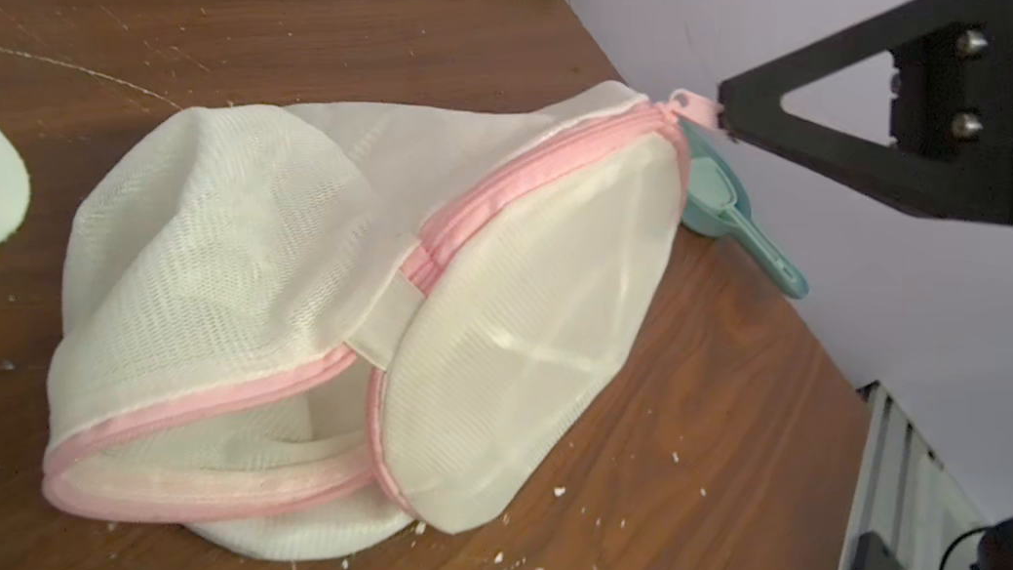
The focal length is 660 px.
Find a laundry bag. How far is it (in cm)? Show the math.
Position in the image: (356, 288)
Edges: (60, 345), (646, 309)
Apparent size = √((646 - 60)² + (345 - 309)²) = 587 px
Real size ≈ 16.6 cm
Distance = focal length × real size / apparent size = 660 × 16.6 / 587 = 18.7 cm
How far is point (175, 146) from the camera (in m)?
0.201
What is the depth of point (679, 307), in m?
0.466
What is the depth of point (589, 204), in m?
0.182
